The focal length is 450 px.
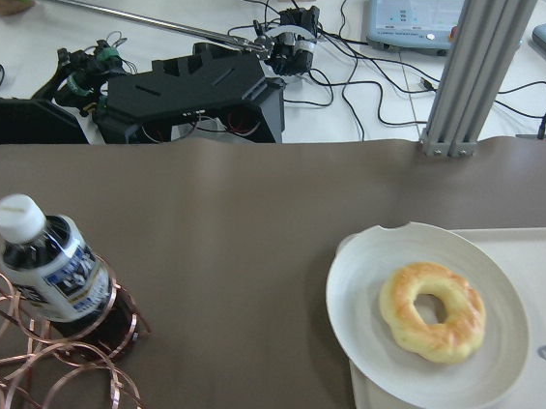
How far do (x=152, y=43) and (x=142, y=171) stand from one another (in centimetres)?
47.9

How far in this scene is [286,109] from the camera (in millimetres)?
838

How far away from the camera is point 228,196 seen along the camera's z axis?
0.59 m

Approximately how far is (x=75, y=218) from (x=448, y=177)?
48.7cm

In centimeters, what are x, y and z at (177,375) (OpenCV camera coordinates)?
(-9.6, 17.2, 44.8)

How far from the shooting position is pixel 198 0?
1074 mm

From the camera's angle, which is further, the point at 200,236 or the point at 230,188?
the point at 230,188

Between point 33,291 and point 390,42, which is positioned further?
point 390,42

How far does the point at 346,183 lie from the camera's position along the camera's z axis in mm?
592

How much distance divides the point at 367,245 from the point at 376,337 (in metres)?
0.10

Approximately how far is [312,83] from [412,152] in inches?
12.83

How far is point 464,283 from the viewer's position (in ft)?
1.52

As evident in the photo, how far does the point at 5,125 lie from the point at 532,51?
98.5 cm

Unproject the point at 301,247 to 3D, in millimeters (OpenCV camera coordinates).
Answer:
(33, 51, 534)

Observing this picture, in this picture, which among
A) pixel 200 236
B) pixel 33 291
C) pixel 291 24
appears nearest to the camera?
pixel 33 291

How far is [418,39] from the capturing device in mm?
906

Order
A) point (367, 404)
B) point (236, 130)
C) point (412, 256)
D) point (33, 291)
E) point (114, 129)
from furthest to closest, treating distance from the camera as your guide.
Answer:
point (236, 130) → point (114, 129) → point (412, 256) → point (367, 404) → point (33, 291)

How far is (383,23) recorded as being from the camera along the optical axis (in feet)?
3.10

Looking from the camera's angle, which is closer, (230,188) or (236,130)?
(230,188)

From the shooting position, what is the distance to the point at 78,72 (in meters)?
0.77

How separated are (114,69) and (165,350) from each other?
532 millimetres

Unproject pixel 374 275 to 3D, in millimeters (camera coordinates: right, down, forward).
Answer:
(111, 77, 494)

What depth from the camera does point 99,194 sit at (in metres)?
0.60
